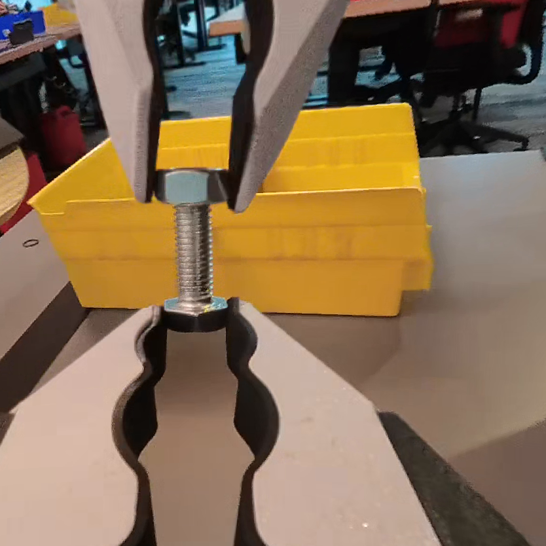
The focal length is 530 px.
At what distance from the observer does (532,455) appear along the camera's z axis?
290 millimetres

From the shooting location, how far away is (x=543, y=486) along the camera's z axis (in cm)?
27.2

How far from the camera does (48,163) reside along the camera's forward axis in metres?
3.34

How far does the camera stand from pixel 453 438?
30.2 cm

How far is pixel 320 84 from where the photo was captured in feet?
13.12

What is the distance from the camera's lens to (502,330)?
39.1cm

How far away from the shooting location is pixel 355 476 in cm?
7.9

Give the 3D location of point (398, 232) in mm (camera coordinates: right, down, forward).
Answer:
(76, -21, 369)

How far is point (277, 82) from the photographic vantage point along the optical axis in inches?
4.97

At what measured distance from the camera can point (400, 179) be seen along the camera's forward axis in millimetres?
553
